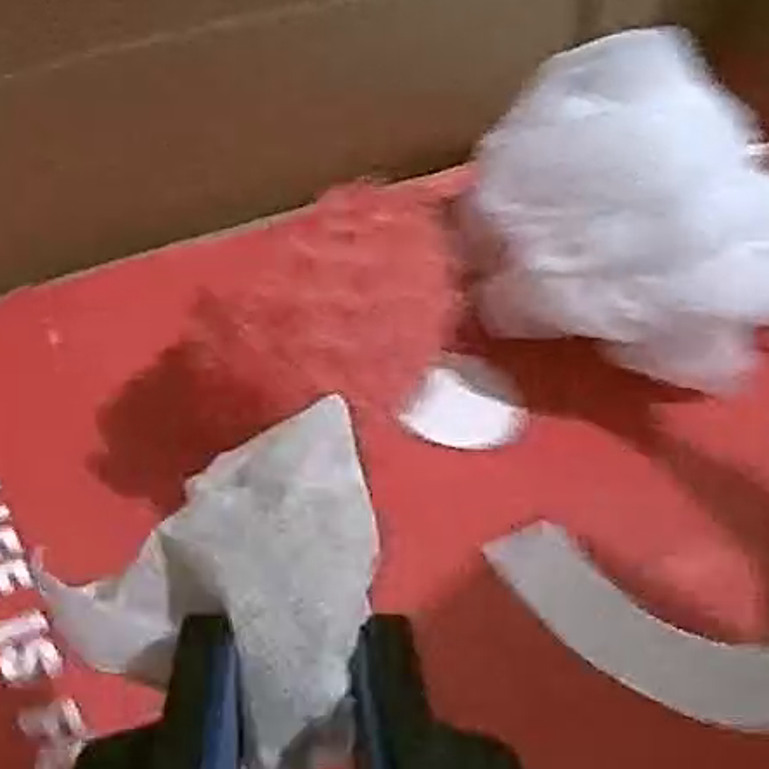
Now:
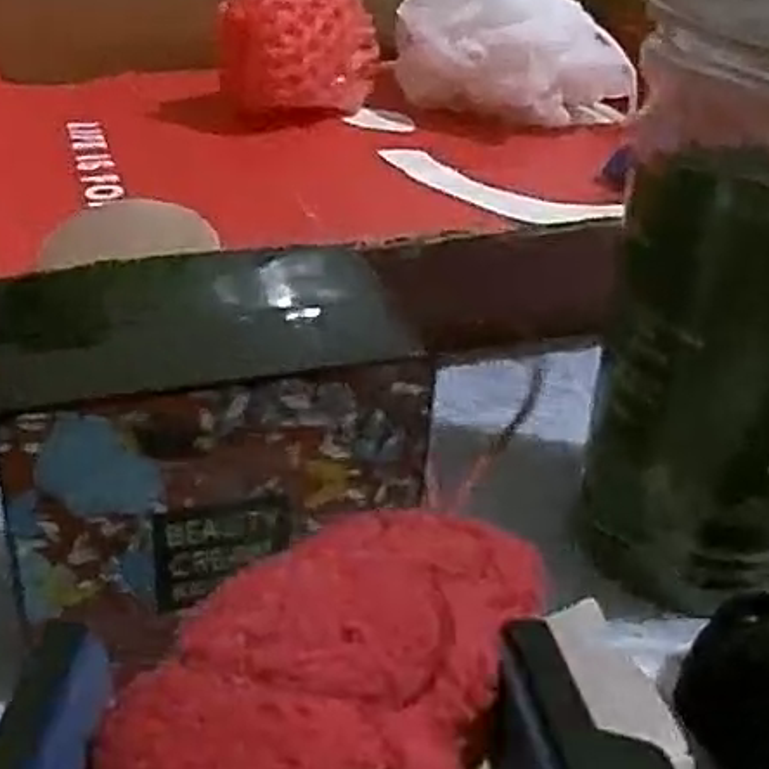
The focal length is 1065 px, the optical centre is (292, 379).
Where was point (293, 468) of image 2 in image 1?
out of view
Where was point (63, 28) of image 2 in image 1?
out of view
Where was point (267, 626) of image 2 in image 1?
out of view
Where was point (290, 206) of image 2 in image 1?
out of view
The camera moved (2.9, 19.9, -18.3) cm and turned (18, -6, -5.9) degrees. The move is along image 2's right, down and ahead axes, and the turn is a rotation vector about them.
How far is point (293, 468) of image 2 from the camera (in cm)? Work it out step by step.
Same point in image 1: out of view, so can't triangulate
Depth ≈ 16.4 cm
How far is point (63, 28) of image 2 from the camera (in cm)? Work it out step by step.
Same point in image 1: out of view, so can't triangulate
Depth ≈ 44.8 cm
